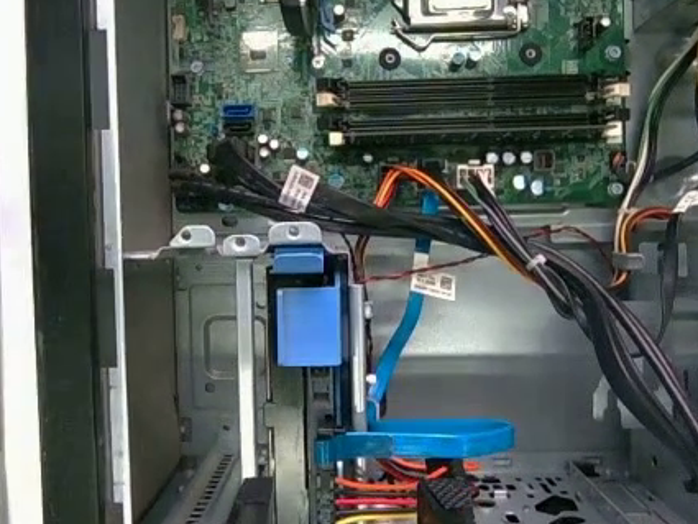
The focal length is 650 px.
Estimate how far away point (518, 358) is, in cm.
37.1
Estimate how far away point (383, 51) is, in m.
0.352
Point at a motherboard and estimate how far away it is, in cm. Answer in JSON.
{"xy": [378, 9], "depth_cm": 35.3}
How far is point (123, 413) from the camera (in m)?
0.212
